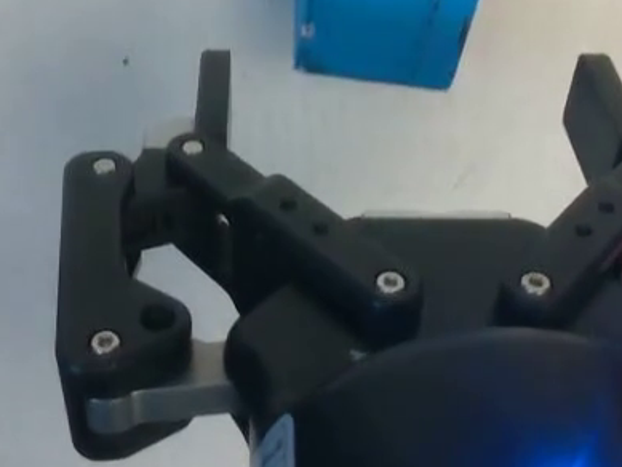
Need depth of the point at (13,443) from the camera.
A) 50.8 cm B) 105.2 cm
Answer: A) 50.8 cm
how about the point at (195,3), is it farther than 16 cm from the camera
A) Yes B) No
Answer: A) Yes
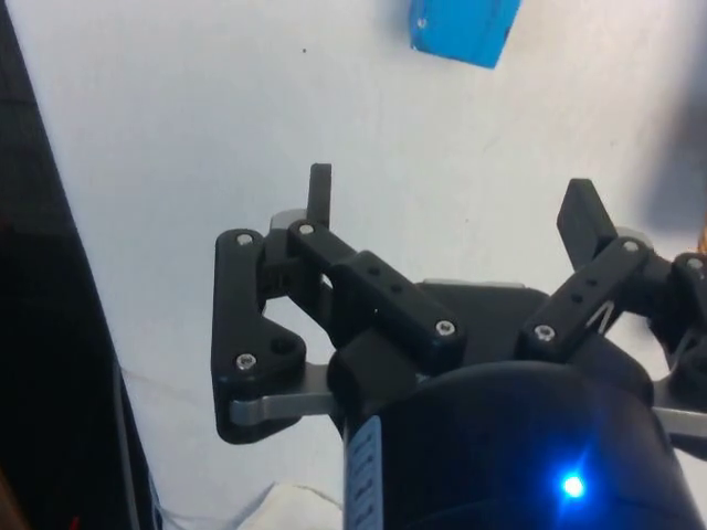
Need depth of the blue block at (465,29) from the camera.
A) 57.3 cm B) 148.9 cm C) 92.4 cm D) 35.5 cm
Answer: D) 35.5 cm
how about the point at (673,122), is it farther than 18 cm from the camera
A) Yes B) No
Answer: A) Yes
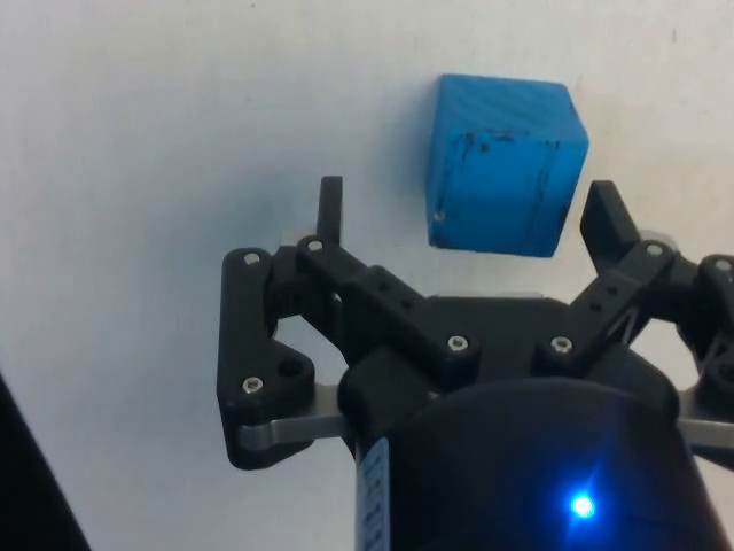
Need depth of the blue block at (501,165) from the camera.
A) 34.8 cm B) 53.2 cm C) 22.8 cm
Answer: C) 22.8 cm
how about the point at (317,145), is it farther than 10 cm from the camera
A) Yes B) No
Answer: A) Yes
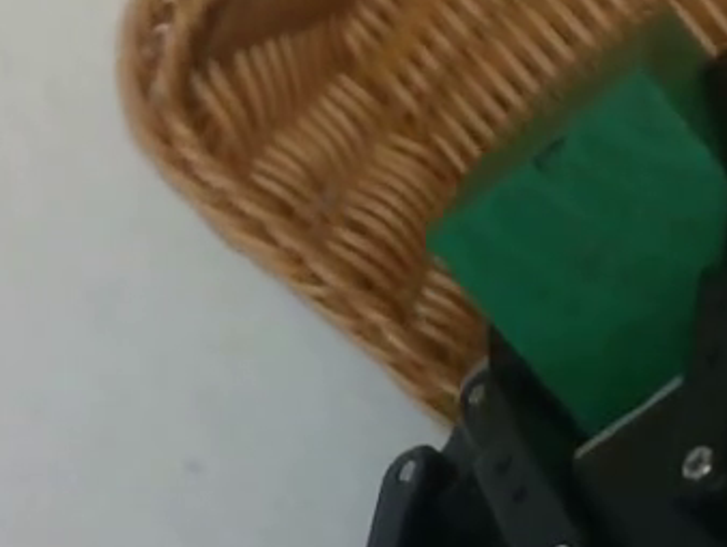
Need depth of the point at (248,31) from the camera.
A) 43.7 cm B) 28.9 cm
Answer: B) 28.9 cm
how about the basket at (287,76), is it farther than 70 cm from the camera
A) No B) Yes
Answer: A) No
